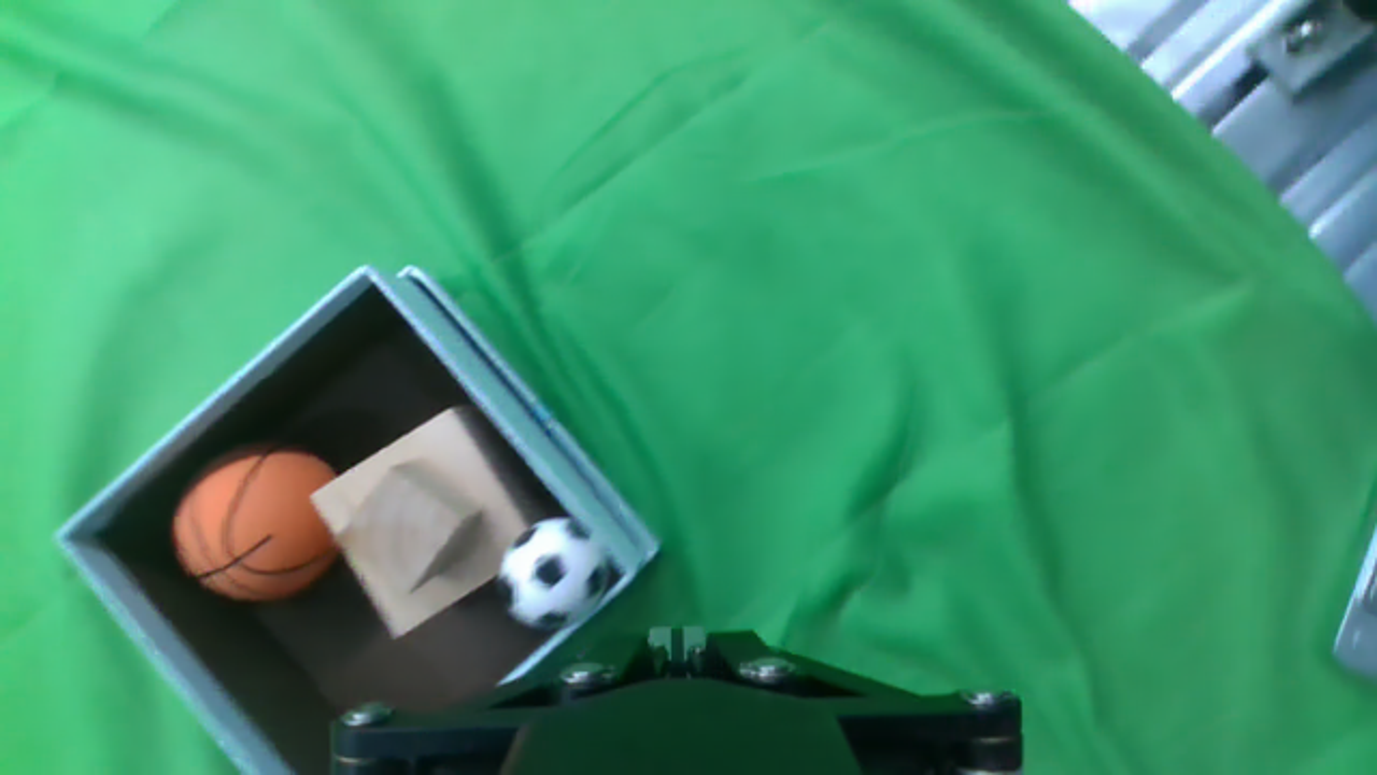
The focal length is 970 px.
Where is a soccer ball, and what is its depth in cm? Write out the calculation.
Position in the image: (556, 569)
Edges: (512, 616), (590, 538)
Apparent size = √((590 − 512)² + (616 − 538)²) = 110 px
Physical size ≈ 3.5 cm
Distance = focal length × physical size / apparent size = 970 × 3.5 / 110 = 30.9 cm
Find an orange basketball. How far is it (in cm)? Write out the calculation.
Position in the image: (250, 534)
Edges: (172, 528), (323, 523)
Apparent size = √((323 − 172)² + (528 − 523)²) = 151 px
Physical size ≈ 5.4 cm
Distance = focal length × physical size / apparent size = 970 × 5.4 / 151 = 34.7 cm
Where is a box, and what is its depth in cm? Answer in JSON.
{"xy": [384, 358], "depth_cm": 41.0}
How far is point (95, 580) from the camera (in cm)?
34.2
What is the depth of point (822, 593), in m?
0.400
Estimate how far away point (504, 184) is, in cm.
41.4
